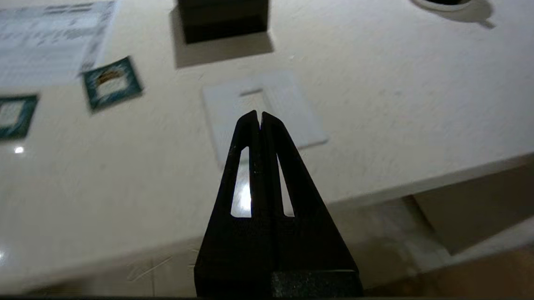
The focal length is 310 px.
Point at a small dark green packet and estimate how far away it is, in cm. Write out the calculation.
Pixel: (112, 84)
Edge pixels: (86, 92), (135, 74)
Apparent span = sqrt((135 - 86)^2 + (92 - 74)^2) = 52 px
True span ≈ 6.7 cm
Distance from the camera = focal length * true span / apparent span = 310 * 6.7 / 52 = 39.9 cm
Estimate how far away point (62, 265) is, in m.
0.27
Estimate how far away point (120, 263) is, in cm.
27.3
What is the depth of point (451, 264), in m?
1.03
